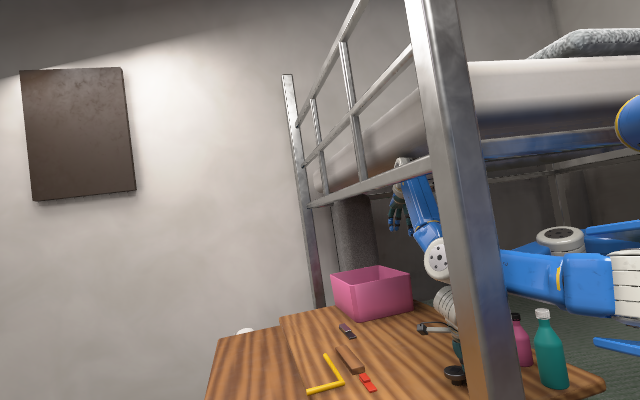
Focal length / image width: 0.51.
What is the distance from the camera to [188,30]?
208.8 centimetres

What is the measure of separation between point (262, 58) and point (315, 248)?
50.04 inches

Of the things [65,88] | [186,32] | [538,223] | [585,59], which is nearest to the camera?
[585,59]

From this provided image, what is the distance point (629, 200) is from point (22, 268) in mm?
3866

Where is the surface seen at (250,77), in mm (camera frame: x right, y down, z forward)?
(-446, -786, 2150)

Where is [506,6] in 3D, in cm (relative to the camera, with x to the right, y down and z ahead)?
(147.6, -153.2, 265.1)

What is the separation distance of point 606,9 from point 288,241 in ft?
9.07

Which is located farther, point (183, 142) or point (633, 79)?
point (183, 142)

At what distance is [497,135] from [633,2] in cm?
242.8

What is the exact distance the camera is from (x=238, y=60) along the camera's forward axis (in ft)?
7.03

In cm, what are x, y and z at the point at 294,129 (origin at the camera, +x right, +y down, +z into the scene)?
(-15.6, -43.1, 204.7)

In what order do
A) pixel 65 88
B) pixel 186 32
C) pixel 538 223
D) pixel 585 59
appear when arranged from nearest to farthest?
pixel 585 59, pixel 65 88, pixel 186 32, pixel 538 223

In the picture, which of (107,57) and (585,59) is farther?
(107,57)

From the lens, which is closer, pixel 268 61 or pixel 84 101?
pixel 84 101

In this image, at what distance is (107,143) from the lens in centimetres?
188.8

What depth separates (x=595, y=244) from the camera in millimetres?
761

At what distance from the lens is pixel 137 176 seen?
76.94 inches

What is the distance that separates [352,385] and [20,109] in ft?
7.29

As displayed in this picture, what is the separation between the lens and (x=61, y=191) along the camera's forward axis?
1.82 m

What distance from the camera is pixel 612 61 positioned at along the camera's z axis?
77.8cm

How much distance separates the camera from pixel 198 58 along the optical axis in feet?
6.85

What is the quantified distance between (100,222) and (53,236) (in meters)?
0.24

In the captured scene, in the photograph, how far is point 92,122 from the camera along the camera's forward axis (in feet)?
6.17
